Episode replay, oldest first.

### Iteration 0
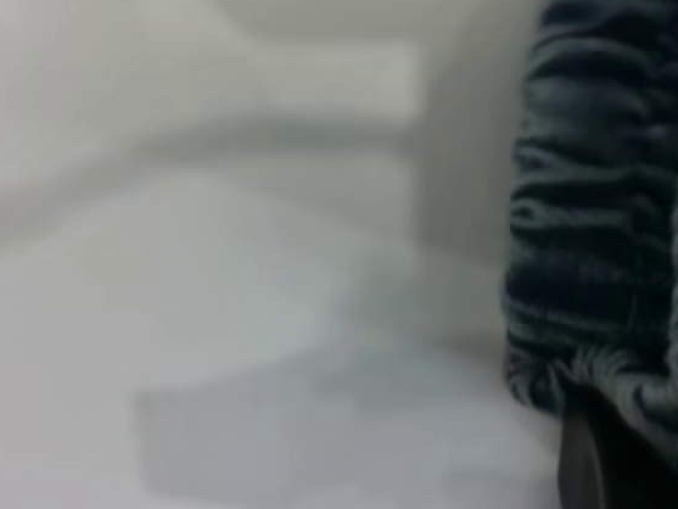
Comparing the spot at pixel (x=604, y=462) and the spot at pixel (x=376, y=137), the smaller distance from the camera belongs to the spot at pixel (x=604, y=462).

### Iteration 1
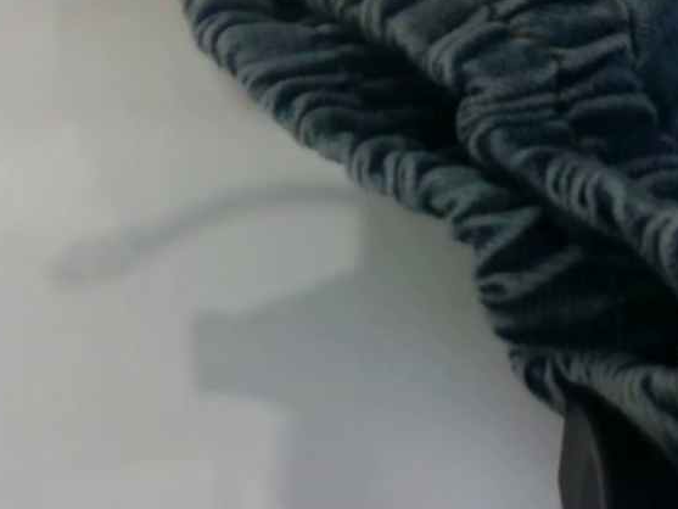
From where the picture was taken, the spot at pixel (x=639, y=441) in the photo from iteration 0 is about 11cm away.
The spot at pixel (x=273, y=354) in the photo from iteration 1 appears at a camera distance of 16cm.
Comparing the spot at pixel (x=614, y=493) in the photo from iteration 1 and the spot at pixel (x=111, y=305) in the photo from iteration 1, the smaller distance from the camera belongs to the spot at pixel (x=614, y=493) in the photo from iteration 1.
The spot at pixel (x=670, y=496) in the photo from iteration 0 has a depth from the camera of 9cm.
